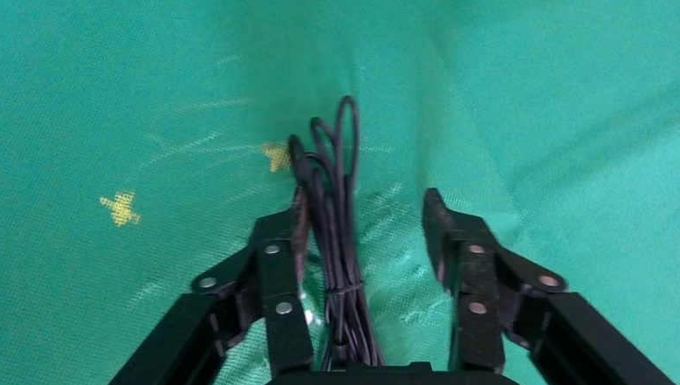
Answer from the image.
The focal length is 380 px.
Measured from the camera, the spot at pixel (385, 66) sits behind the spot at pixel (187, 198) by 2.9 centimeters.
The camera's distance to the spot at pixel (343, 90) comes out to 18.1 centimeters.
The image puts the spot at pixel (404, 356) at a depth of 16.9 centimeters.
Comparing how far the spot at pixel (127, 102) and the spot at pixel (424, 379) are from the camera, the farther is the spot at pixel (127, 102).
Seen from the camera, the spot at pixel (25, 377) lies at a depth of 13.7 centimeters.
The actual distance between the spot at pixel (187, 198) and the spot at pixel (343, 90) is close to 8.6 centimeters.
